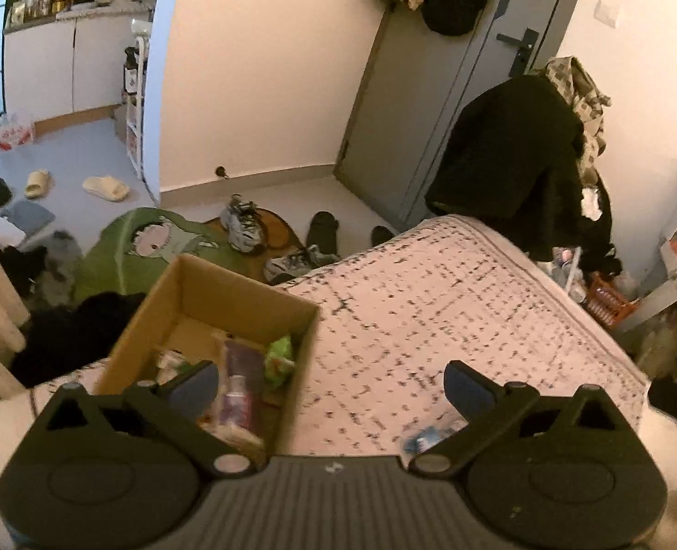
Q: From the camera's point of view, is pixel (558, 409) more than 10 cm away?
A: no
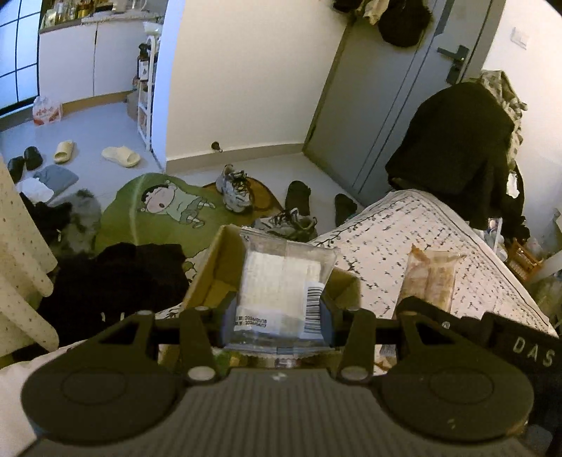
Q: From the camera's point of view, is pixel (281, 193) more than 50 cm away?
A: yes
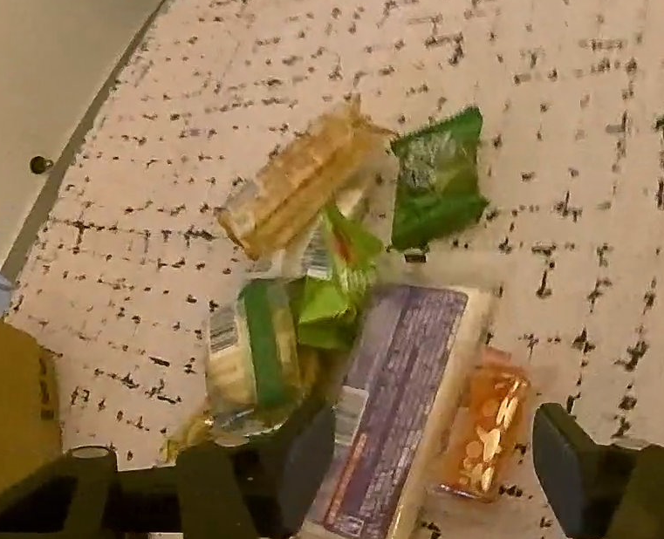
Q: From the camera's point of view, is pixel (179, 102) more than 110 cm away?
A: no
